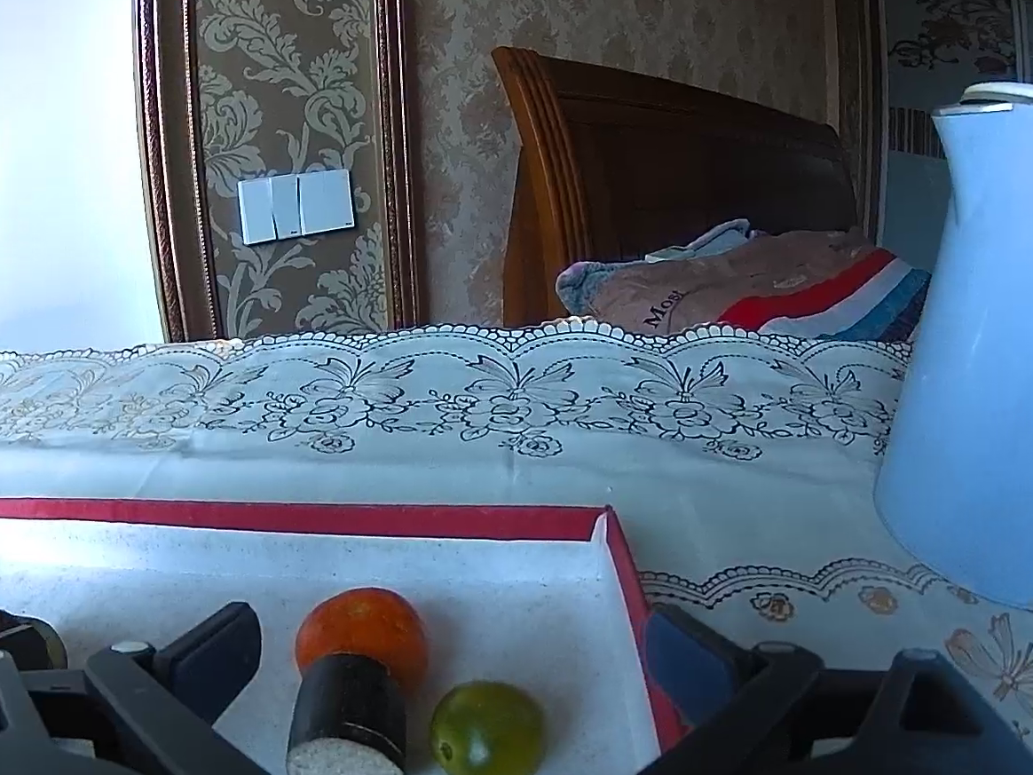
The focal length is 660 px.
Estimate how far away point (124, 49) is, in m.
0.678
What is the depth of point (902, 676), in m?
0.070
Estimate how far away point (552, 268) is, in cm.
115.5
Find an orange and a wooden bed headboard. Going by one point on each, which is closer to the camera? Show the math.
Orange: at (371, 622), depth ≈ 20.8 cm
Wooden bed headboard: at (632, 165), depth ≈ 124.3 cm
Comparison: 20.8 < 124.3
Closer to the camera: orange
